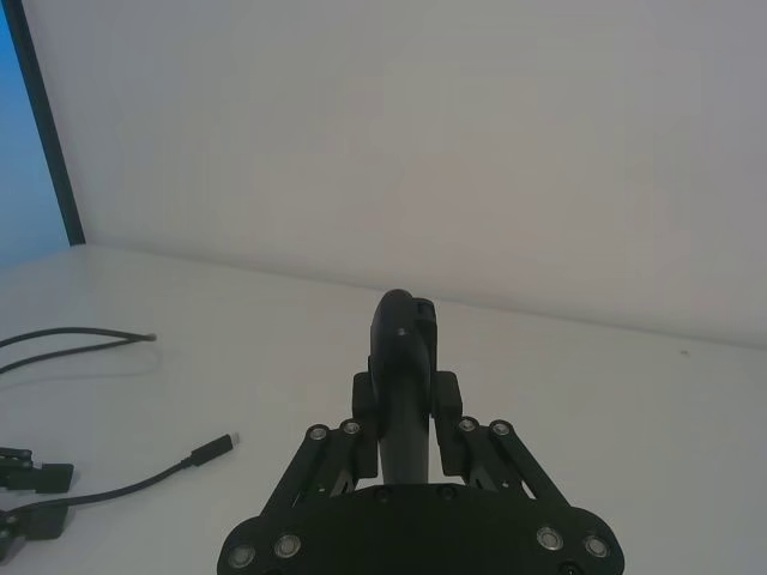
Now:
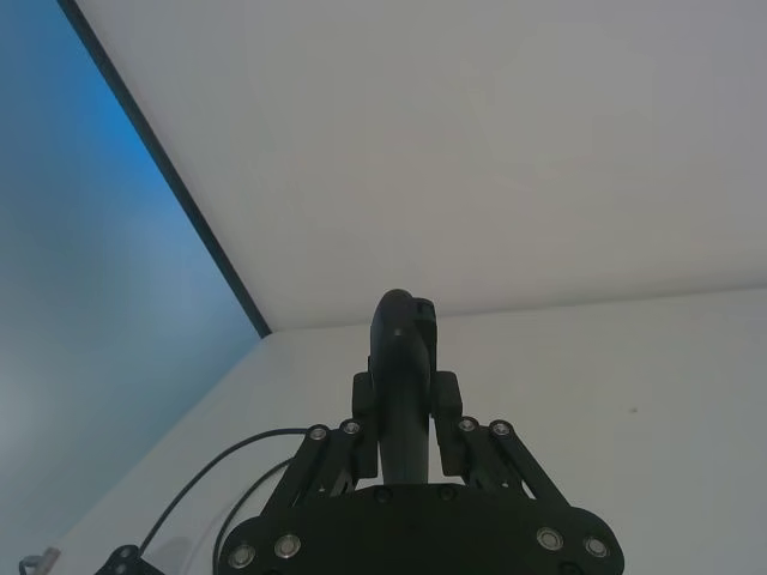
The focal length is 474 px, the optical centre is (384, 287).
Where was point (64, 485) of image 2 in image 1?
out of view
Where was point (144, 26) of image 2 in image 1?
out of view
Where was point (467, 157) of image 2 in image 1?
[347, 114]
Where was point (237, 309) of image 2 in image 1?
[51, 204]
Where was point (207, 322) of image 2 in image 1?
[5, 205]
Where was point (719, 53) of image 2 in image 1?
[574, 95]
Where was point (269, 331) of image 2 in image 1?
[82, 240]
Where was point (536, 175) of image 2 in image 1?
[403, 154]
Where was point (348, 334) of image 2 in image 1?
[172, 264]
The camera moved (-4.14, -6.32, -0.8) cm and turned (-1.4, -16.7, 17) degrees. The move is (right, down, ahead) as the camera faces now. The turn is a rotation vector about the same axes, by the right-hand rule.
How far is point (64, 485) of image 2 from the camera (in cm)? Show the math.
Same point in image 1: out of view, so can't triangulate
Depth ≈ 64.7 cm
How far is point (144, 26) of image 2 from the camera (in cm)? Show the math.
Same point in image 1: out of view, so can't triangulate
Depth ≈ 60.9 cm
